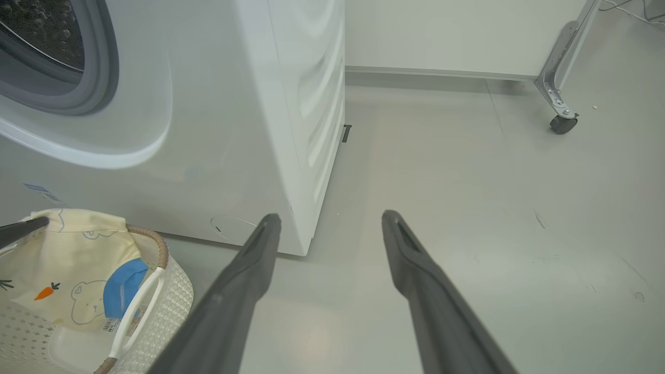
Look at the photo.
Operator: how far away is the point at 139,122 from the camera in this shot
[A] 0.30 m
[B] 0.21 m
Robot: A
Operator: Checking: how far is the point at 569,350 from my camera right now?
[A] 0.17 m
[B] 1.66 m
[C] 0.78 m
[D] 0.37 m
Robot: D
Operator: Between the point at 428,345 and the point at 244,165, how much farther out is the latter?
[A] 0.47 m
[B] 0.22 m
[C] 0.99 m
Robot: B
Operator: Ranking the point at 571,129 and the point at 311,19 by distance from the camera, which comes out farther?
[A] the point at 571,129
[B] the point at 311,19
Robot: A
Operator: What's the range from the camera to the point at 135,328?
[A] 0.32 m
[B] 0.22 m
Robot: A
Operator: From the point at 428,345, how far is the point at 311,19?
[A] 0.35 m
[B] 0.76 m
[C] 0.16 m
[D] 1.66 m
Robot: A
